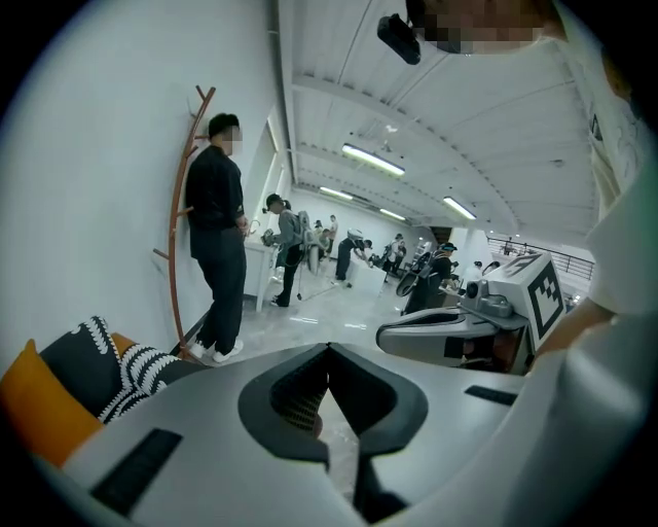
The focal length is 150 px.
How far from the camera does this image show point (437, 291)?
2.173 m

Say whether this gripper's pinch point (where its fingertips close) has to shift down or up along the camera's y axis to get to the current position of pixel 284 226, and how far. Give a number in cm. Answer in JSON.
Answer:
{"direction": "up", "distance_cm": 52.5}

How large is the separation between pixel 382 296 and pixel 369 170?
2942 mm

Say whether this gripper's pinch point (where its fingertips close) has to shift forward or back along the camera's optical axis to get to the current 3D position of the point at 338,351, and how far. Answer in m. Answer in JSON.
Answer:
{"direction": "back", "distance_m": 0.021}

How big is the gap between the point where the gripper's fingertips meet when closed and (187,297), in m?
1.456

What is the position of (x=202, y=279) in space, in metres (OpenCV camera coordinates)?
(-1.149, 0.122, 1.202)

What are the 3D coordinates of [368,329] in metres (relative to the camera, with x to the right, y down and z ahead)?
(0.566, 0.893, 2.065)

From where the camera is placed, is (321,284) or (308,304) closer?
(308,304)

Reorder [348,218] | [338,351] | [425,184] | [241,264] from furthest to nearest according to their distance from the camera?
[348,218] > [425,184] > [241,264] > [338,351]

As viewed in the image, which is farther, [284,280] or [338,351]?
[284,280]

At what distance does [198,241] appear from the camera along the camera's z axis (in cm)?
74.3

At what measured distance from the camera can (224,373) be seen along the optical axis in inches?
2.30

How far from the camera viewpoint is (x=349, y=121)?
6.111 feet

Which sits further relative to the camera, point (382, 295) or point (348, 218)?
point (348, 218)

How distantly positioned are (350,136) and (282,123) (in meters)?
1.172

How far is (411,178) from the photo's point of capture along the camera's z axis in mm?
3061

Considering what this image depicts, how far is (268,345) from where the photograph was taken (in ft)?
4.593

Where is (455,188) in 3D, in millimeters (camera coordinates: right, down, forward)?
(2802, -1696, 2663)

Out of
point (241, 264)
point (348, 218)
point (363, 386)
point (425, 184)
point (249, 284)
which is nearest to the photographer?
point (363, 386)

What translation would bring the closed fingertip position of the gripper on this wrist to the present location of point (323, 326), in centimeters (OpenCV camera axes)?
(-6.9, 72.8, 182.7)

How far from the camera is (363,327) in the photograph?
2094 millimetres

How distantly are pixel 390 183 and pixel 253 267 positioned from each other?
370.8 cm

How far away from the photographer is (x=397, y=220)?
15.720ft

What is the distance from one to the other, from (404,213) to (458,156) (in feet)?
9.498

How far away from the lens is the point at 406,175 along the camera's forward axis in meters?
3.004

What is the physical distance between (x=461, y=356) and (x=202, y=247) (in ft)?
3.512

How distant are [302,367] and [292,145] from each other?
147.57 inches
